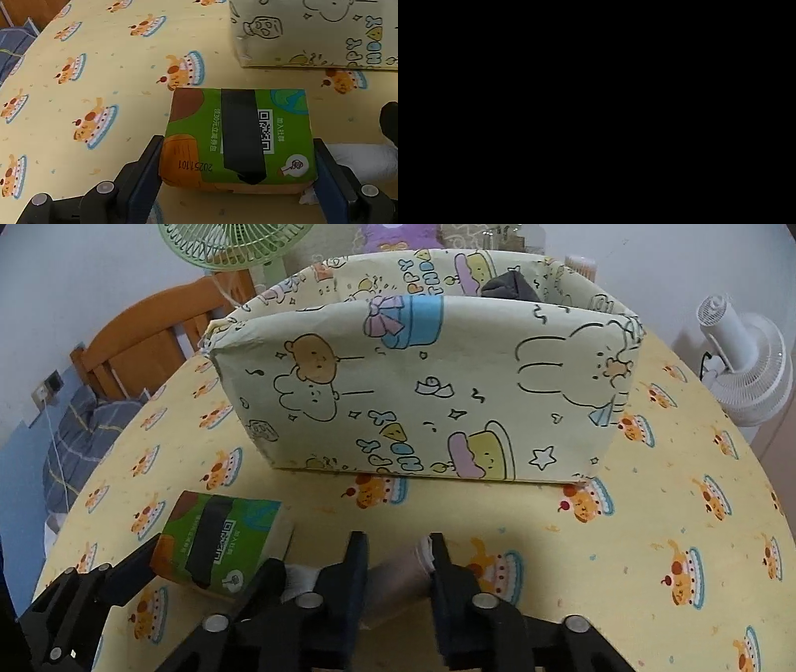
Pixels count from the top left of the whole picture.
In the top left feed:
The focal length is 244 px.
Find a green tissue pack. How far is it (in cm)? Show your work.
Pixel: (239, 140)
Edges: (164, 139), (312, 141)
Size in the image = sqrt((312 - 164)^2 + (141 - 139)^2) = 148 px
Real size ≈ 6.7 cm
Distance = focal length * real size / size in the image = 244 * 6.7 / 148 = 11.0 cm
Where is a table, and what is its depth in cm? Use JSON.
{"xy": [83, 22], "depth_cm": 25.3}
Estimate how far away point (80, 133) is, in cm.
14.2
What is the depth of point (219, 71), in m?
0.17
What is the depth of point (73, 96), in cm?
16.7
